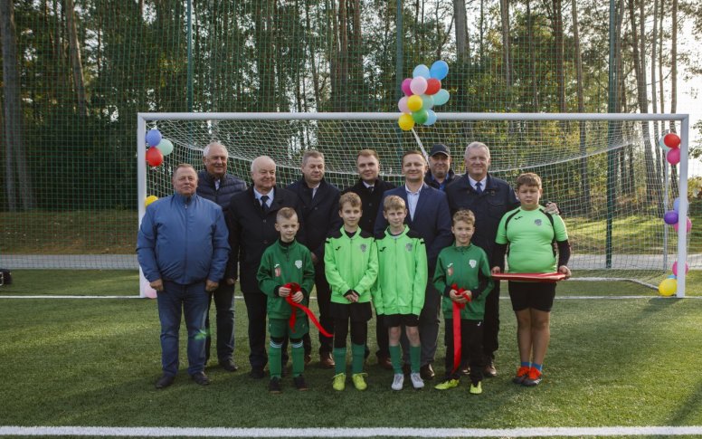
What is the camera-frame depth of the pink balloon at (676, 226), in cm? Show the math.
Edge pixels: (672, 225), (692, 225)
Real span across the view ≈ 26.9 cm
Span in the image = 692 - 672 = 20 px
Focal length ≈ 530 px
Distance from the camera = focal length · real span / span in the image = 530 · 26.9 / 20 = 712.9 cm
